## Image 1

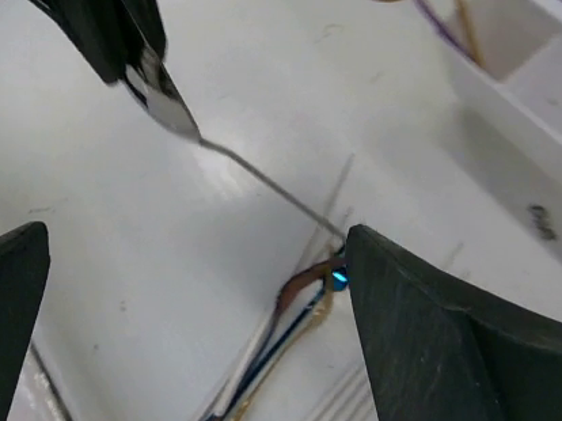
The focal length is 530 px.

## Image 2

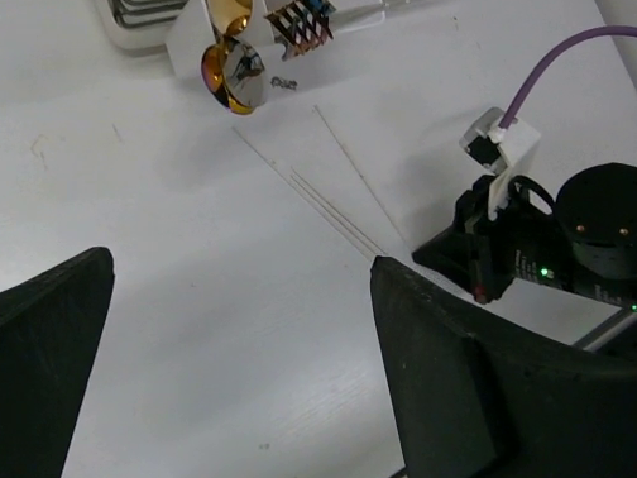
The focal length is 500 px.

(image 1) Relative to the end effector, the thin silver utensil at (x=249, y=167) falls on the right.
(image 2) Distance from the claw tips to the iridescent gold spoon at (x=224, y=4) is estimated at 16.1 centimetres.
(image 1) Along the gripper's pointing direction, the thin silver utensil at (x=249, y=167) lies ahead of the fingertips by 22.0 centimetres.
